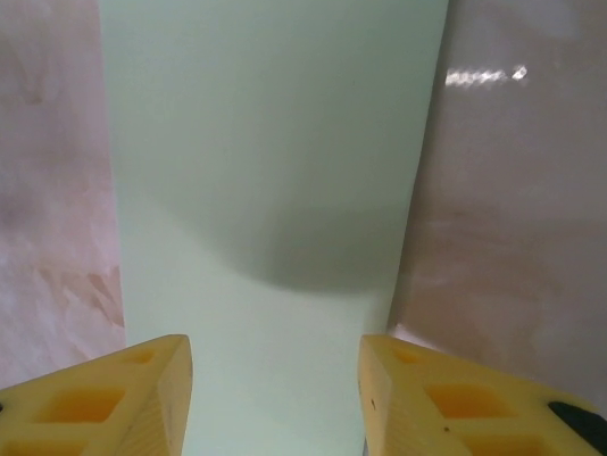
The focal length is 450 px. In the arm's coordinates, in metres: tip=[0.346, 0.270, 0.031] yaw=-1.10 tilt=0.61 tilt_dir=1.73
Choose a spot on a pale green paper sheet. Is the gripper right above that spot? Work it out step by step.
Pale green paper sheet: at (271, 38)
Spot straight below the gripper: (322, 311)
Error right in the picture ≈ -0.013 m
Error up in the picture ≈ 0.065 m
Picture right, in the arm's axes = (cos(yaw), sin(yaw)) = (cos(-1.10), sin(-1.10)) = (0.454, -0.891)
Picture up, in the arm's axes = (-sin(yaw), cos(yaw)) = (0.891, 0.454)
Move = error right · picture right + error up · picture up = -0.013 · (0.454, -0.891) + 0.065 · (0.891, 0.454) = (0.052, 0.041) m
Goal = tip + move = (0.346, 0.270) + (0.052, 0.041) = (0.398, 0.311) m
Distance to move = √(0.052² + 0.041²) = 0.066 m
Lined up (within 0.02 m)? 0.066 ≥ 0.02, so no
